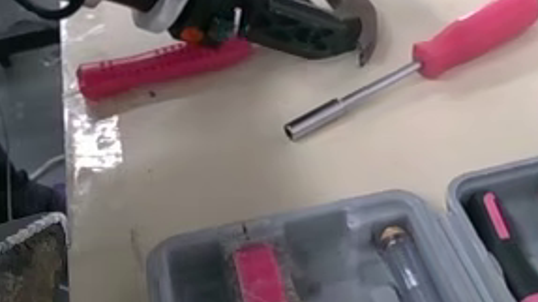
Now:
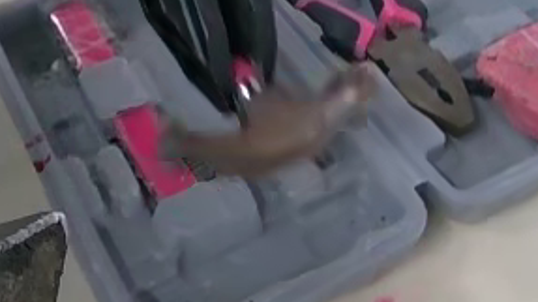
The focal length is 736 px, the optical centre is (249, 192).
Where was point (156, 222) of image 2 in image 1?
out of view
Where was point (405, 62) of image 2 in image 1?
out of view
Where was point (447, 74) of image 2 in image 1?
out of view
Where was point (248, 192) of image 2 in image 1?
out of view
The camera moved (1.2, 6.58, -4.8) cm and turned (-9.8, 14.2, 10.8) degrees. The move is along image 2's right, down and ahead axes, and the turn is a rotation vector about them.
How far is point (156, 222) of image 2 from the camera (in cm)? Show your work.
Same point in image 1: out of view, so can't triangulate
Estimated depth ~ 27.0 cm
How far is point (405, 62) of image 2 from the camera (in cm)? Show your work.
Same point in image 1: out of view, so can't triangulate
Estimated depth ~ 31.3 cm
